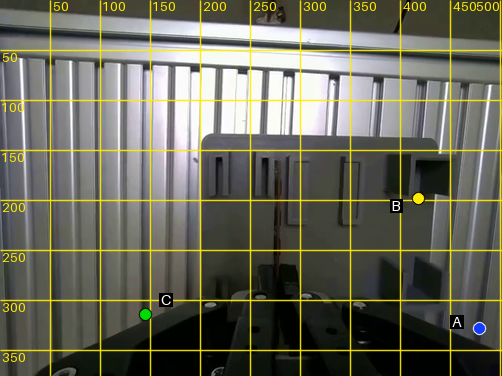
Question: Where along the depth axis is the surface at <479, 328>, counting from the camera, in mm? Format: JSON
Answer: {"value_mm": 297}

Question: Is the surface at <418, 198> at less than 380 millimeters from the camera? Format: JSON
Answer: {"value": true}

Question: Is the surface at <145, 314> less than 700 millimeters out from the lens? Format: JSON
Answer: {"value": true}

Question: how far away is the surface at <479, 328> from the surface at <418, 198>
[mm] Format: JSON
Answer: {"value_mm": 148}

